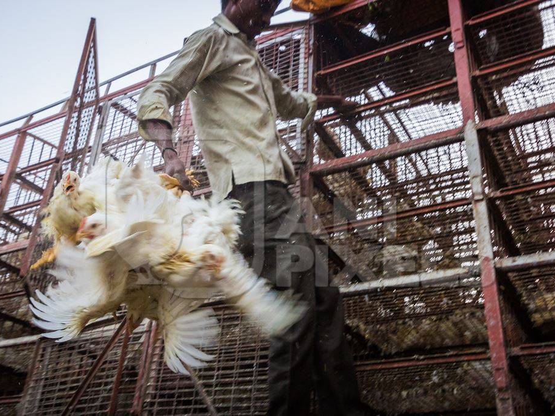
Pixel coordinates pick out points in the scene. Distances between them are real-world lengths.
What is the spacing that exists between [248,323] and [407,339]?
166cm

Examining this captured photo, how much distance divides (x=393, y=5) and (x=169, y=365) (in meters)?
3.33

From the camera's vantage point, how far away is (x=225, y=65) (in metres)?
3.39

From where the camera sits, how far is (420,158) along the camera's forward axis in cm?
439

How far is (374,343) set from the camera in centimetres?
420

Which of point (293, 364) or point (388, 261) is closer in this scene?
point (293, 364)

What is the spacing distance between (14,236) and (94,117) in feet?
8.35

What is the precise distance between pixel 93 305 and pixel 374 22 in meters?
3.34

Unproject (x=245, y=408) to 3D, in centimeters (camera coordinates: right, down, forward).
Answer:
(-18, 115, 337)

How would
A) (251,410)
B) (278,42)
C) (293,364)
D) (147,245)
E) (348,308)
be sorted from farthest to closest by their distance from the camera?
1. (278,42)
2. (348,308)
3. (251,410)
4. (293,364)
5. (147,245)

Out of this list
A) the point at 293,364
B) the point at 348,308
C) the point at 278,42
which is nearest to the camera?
the point at 293,364

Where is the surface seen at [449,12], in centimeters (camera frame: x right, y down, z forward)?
(120, -136, 407)

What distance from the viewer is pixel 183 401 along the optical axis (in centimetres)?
380

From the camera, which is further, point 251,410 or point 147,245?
point 251,410

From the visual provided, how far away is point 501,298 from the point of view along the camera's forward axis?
10.6 ft

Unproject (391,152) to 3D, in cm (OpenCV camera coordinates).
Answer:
(74, -36, 380)

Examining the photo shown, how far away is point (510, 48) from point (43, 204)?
386cm

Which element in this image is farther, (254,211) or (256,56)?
(256,56)

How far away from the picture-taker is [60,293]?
2.45 m

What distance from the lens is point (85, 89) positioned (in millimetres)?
4867

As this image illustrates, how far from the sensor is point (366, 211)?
432 cm

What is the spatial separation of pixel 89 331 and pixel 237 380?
145 cm

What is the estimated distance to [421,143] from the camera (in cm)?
370
